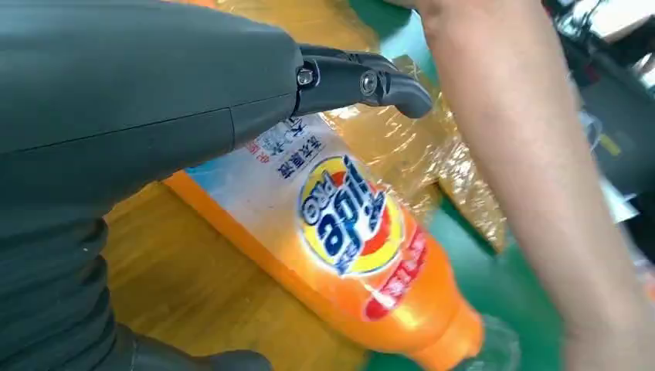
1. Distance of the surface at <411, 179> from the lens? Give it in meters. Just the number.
0.311
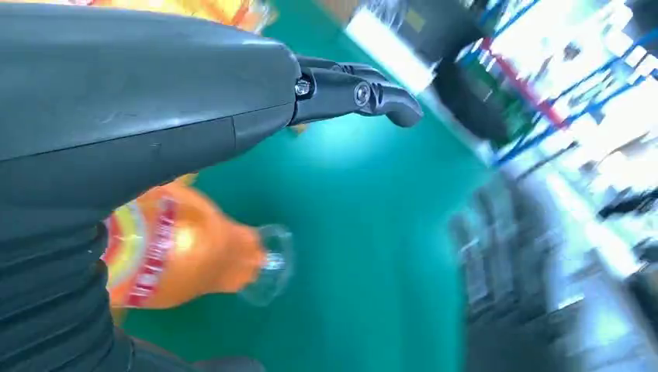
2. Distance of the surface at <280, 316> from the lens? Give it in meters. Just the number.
0.283
